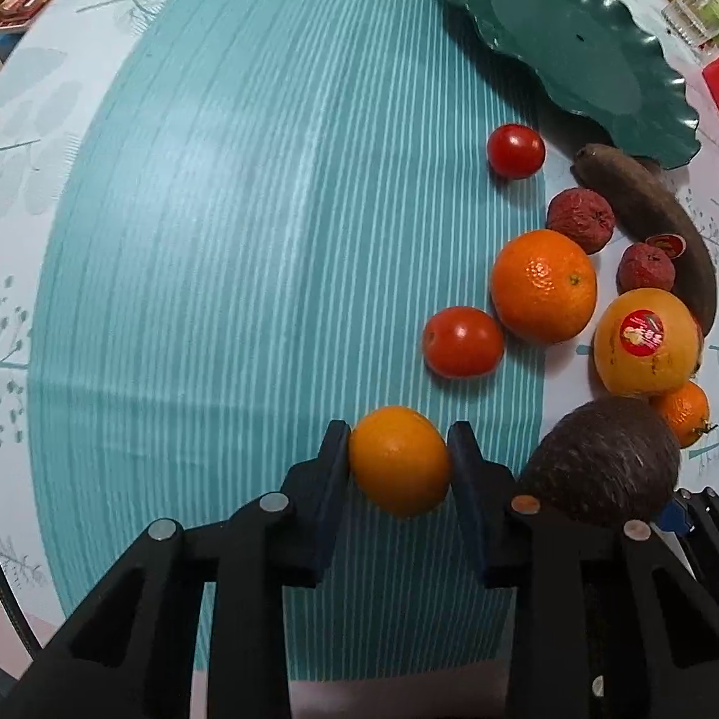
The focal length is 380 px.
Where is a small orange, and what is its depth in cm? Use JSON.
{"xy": [397, 452], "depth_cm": 10.5}
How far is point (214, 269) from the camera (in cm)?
12.8
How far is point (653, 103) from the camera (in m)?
0.203
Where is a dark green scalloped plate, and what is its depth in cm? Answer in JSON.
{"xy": [594, 66], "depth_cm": 19.0}
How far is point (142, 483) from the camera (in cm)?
11.5
